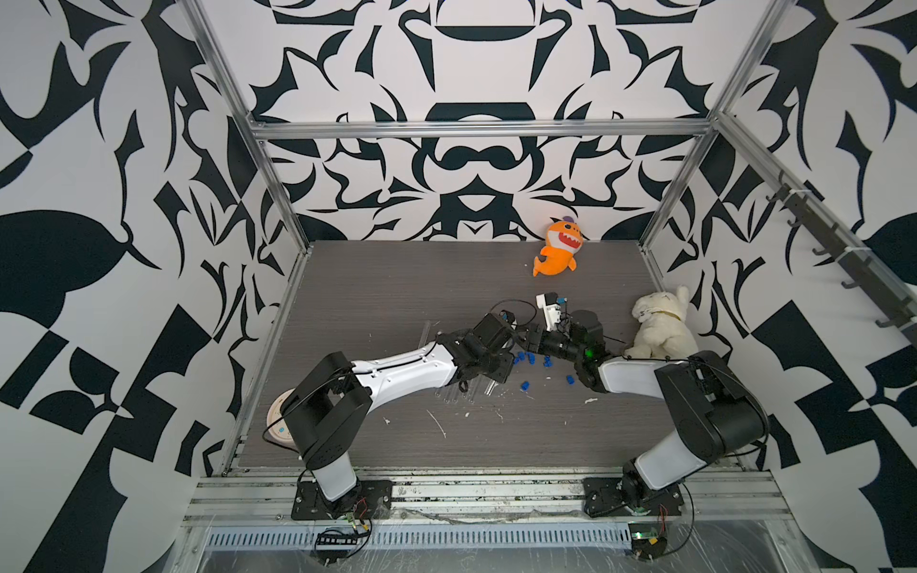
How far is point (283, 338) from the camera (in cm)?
101.1
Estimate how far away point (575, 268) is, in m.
1.170
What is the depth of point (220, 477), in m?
0.830
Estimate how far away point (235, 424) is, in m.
0.900
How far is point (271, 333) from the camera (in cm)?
107.4
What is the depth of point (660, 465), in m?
0.602
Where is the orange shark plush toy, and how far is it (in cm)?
(563, 239), 114.2 cm
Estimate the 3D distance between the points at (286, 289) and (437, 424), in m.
0.685
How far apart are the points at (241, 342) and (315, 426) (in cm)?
61.9
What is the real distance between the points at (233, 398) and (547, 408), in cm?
77.7
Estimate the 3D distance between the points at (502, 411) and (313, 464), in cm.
51.8
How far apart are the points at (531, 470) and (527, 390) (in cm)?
18.0
